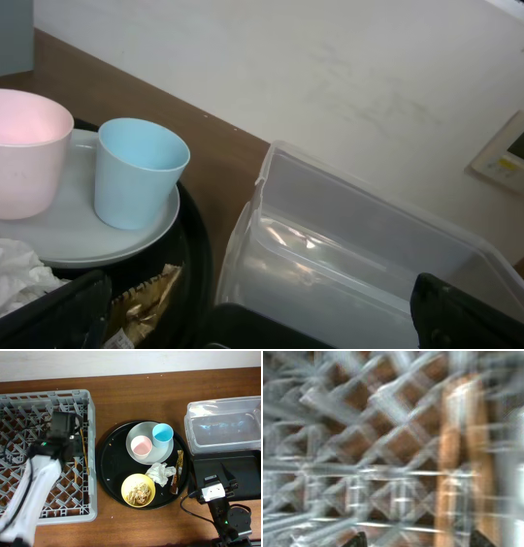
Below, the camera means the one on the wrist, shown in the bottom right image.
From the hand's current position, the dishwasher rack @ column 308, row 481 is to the left.
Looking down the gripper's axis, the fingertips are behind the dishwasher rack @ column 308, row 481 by 0.134 m.
